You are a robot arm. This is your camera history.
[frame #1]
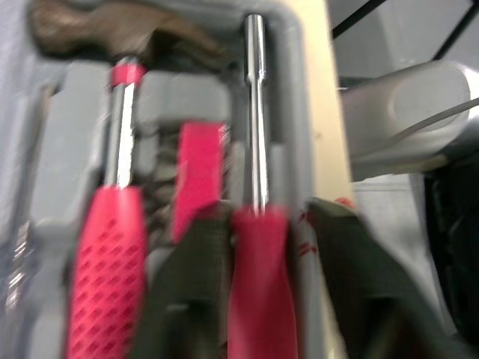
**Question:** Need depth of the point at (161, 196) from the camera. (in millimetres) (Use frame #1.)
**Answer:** 105

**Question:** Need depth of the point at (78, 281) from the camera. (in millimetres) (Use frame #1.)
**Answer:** 91

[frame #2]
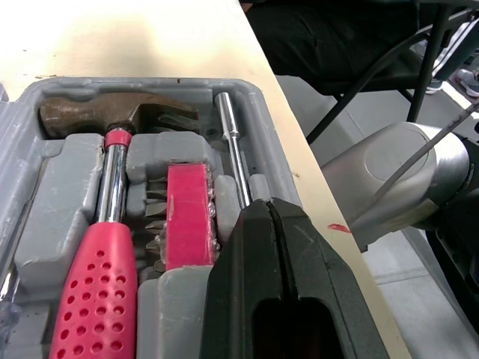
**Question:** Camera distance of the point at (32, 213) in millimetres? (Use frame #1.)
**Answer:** 95

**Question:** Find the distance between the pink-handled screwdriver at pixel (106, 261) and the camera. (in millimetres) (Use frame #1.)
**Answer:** 93

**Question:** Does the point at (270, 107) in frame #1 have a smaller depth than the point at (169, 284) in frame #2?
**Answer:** No.

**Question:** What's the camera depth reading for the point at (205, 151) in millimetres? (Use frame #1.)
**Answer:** 107

